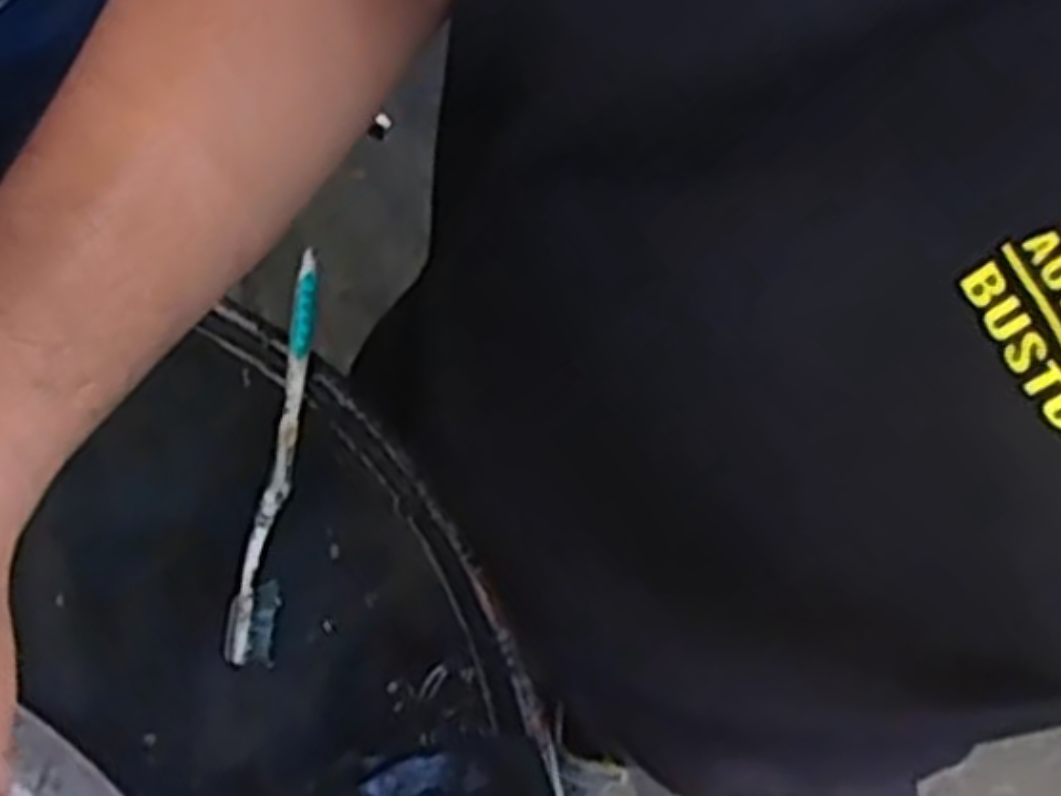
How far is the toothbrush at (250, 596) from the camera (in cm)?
53.4
